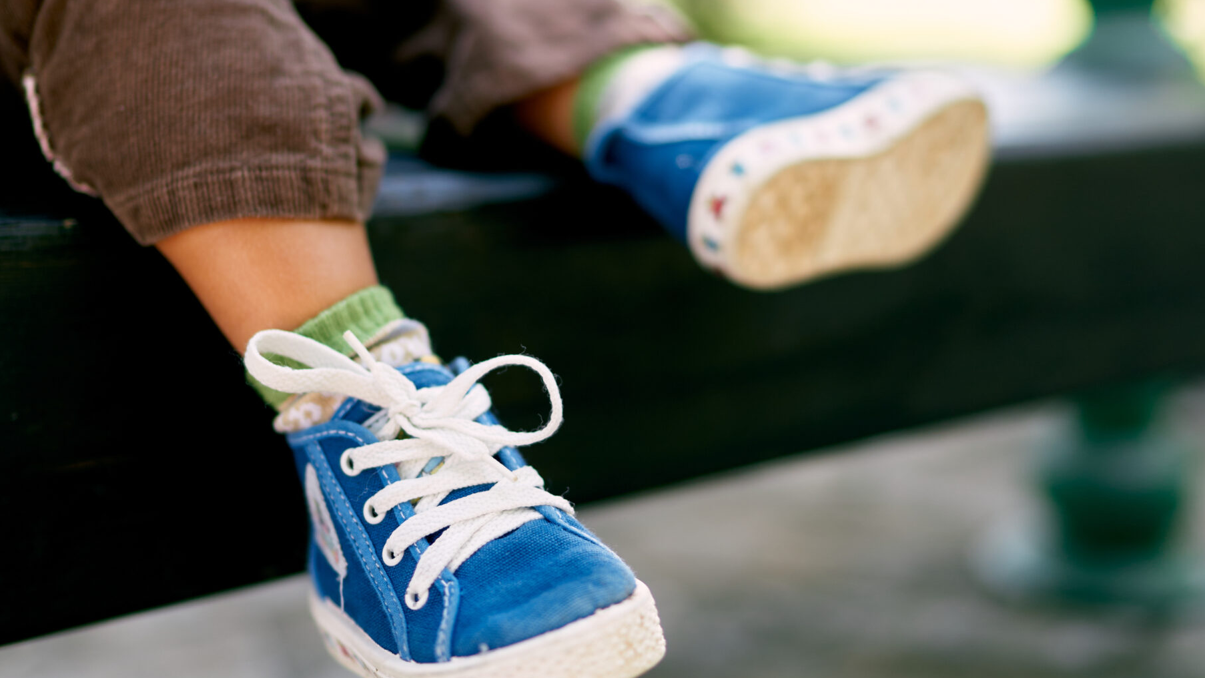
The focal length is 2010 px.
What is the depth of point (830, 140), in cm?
49.6
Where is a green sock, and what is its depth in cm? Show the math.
Pixel: (335, 326)
Edge pixels: (253, 388), (391, 292)
Size in pixels = sqrt((391 - 253)**2 + (388 - 292)**2) = 168 px
Real size ~ 3.8 cm
Distance from the camera = focal length * real size / size in pixels = 2010 * 3.8 / 168 = 45.5 cm
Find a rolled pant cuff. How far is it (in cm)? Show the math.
Pixel: (248, 197)
Edge pixels: (105, 203), (378, 183)
Size in pixels = sqrt((378 - 105)**2 + (203 - 183)**2) = 274 px
Real size ~ 6.1 cm
Distance from the camera = focal length * real size / size in pixels = 2010 * 6.1 / 274 = 44.7 cm
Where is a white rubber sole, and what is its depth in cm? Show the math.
Pixel: (506, 670)
Edge pixels: (328, 652), (663, 652)
Size in pixels = 663 - 328 = 335 px
Real size ~ 6.8 cm
Distance from the camera = focal length * real size / size in pixels = 2010 * 6.8 / 335 = 40.8 cm
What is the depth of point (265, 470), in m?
0.503
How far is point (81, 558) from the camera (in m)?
0.478
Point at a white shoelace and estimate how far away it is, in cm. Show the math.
Pixel: (424, 448)
Edge pixels: (260, 331), (523, 523)
Size in pixels = sqrt((523 - 260)**2 + (523 - 331)**2) = 326 px
Real size ~ 7.0 cm
Distance from the camera = focal length * real size / size in pixels = 2010 * 7.0 / 326 = 43.2 cm
